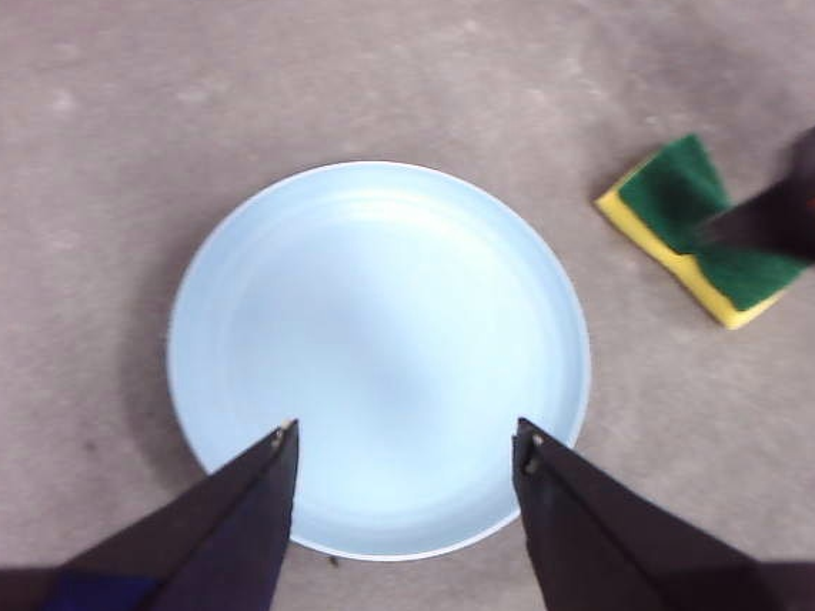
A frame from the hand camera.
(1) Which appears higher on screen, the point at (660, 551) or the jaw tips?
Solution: the jaw tips
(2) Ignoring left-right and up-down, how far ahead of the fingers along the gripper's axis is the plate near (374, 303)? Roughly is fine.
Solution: 0.20 meters
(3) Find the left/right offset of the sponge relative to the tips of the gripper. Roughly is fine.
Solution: 0.14 meters to the right
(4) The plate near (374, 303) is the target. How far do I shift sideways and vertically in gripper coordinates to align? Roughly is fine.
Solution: 0.02 meters to the left, 0.04 meters down
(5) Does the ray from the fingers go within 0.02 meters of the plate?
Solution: no
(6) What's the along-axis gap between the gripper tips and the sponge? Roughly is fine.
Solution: 0.24 meters
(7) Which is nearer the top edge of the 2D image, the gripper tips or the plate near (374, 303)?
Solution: the plate near (374, 303)
